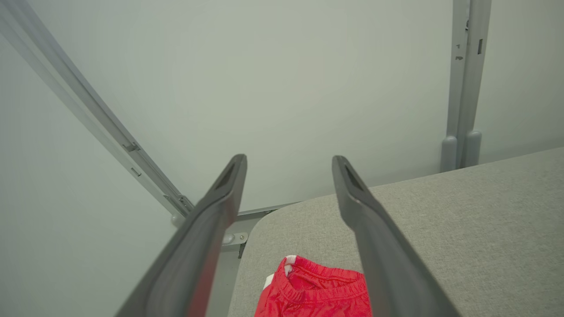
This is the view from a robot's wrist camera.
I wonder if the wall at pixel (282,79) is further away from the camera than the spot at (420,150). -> no
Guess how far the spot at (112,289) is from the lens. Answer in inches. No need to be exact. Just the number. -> 21
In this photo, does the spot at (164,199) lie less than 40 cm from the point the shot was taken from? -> no
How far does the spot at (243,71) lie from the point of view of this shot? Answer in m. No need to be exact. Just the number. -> 0.56
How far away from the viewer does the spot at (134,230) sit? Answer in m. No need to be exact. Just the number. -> 0.63
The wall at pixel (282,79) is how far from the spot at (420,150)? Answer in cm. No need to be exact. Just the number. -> 47
